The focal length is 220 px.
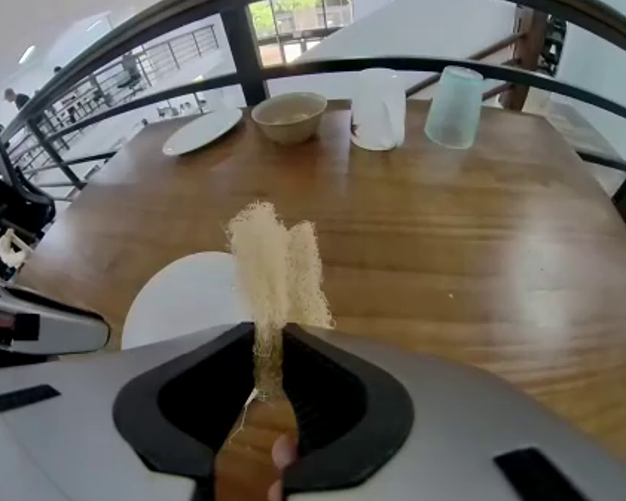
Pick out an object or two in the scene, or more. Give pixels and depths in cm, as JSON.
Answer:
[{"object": "plate", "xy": [180, 295], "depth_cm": 19.8}]

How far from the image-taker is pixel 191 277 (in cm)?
20.5

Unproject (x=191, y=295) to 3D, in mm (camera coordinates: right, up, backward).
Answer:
(-115, -46, -198)

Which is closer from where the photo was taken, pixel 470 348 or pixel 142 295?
pixel 470 348

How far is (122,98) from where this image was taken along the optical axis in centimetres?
246.6

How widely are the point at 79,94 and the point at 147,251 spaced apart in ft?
15.945

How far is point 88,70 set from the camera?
0.359 m

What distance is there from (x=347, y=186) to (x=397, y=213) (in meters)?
0.068

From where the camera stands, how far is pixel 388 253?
0.214 metres

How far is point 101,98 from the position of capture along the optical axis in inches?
91.42

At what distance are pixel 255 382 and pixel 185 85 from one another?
27.15 inches

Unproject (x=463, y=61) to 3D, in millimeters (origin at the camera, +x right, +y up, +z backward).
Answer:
(346, 386, -352)

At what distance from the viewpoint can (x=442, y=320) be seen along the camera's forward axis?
0.177 metres

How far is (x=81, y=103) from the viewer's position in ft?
6.909

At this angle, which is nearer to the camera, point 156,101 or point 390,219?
point 390,219

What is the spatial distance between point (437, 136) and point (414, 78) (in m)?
1.682

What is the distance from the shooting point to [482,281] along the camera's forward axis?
0.618ft
